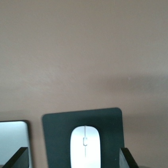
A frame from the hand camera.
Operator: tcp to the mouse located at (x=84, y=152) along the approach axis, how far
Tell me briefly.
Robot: Approx. 0.134 m.
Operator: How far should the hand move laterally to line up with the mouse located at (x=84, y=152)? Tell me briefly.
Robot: Close to 0.012 m right.
